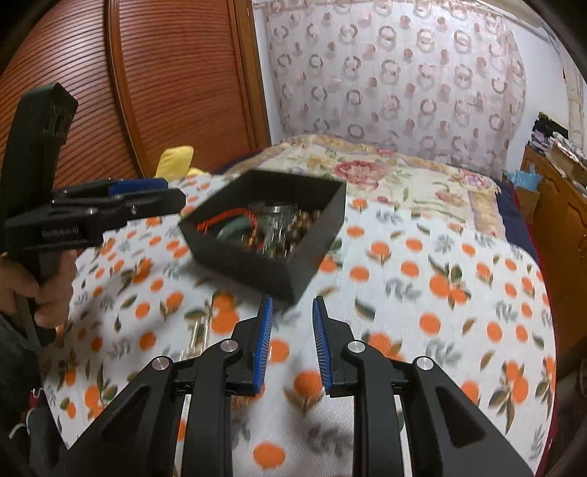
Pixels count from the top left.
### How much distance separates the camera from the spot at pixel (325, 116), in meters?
1.834 m

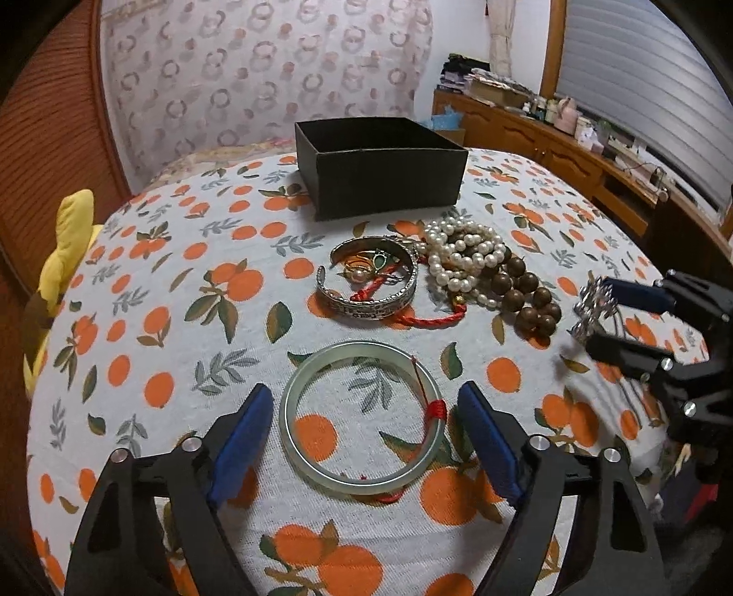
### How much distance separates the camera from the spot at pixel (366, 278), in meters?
0.171 m

